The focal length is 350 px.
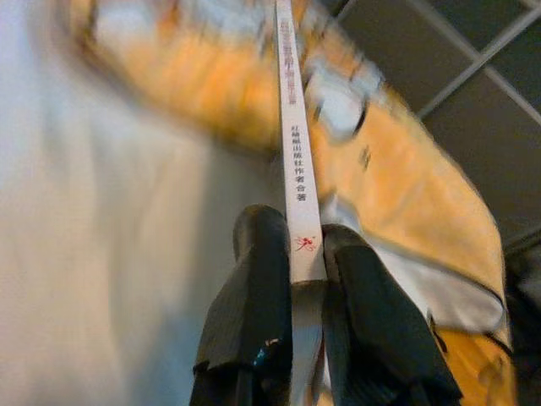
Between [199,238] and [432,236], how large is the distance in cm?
24.4

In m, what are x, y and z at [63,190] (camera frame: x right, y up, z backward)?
(-0.121, 0.007, -0.197)

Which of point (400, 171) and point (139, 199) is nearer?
point (139, 199)

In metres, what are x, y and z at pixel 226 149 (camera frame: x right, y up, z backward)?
(-0.040, 0.046, -0.292)

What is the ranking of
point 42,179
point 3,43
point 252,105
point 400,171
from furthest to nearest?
point 400,171 → point 252,105 → point 3,43 → point 42,179

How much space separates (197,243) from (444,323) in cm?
26.6

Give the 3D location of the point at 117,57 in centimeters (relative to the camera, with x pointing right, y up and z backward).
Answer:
(-11.6, 10.8, -25.4)

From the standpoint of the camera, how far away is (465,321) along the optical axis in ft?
1.13

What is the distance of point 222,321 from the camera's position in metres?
0.06

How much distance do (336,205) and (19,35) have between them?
265 millimetres

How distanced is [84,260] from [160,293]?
0.04 meters

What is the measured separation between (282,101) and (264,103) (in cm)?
17.5

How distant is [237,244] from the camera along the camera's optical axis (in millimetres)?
87

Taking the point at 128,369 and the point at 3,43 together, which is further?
the point at 3,43

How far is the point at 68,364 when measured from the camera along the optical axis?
0.15 meters

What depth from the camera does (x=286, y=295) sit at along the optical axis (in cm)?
6.5

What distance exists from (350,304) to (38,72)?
0.873ft

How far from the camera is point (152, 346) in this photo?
0.18m

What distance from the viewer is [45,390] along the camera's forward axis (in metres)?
0.15

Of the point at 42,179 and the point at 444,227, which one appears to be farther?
the point at 444,227

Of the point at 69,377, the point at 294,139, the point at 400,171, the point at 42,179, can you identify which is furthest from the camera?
the point at 400,171

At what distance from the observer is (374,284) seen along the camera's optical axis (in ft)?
0.22

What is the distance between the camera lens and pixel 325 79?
0.38 m
